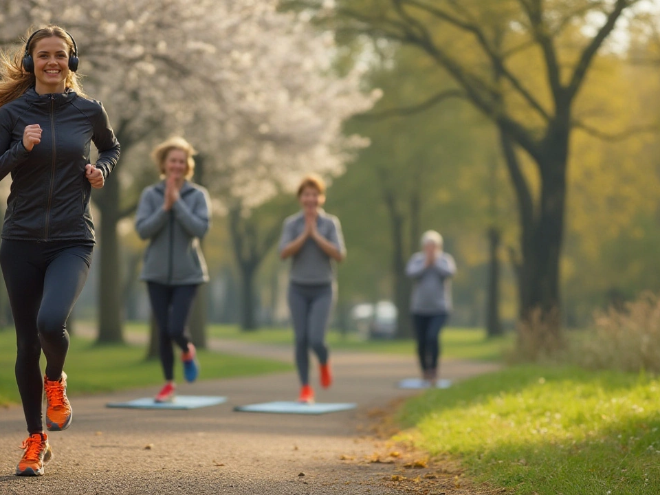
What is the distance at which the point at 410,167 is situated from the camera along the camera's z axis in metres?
36.8

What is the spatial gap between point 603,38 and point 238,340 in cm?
2338

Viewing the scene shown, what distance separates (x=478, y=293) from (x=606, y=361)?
57.0 m

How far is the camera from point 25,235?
5.46 metres

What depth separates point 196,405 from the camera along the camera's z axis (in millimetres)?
10055

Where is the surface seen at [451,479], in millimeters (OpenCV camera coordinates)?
(702, 1342, 6035)

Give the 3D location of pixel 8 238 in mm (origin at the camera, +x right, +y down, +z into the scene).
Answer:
(-1680, -45, 5481)

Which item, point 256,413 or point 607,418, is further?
point 256,413

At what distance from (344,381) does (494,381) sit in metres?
4.86

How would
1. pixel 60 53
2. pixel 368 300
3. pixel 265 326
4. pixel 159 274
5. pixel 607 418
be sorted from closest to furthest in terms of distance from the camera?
pixel 60 53 < pixel 607 418 < pixel 159 274 < pixel 368 300 < pixel 265 326

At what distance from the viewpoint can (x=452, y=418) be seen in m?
8.72

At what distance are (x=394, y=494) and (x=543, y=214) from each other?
1558cm

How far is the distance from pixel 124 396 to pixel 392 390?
4.07m

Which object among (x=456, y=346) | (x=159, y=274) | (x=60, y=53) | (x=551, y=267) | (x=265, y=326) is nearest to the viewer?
(x=60, y=53)

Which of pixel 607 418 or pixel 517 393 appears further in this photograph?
pixel 517 393

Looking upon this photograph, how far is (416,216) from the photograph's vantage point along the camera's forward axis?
3803cm

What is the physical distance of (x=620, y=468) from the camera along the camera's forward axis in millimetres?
5735

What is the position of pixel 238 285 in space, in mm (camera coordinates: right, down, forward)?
(-6220, 2587, 70891)

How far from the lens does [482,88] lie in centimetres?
2090

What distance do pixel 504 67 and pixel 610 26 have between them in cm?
239

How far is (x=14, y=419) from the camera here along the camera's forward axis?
27.8 ft

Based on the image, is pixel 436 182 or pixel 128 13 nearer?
pixel 128 13

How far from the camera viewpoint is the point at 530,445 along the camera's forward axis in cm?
670
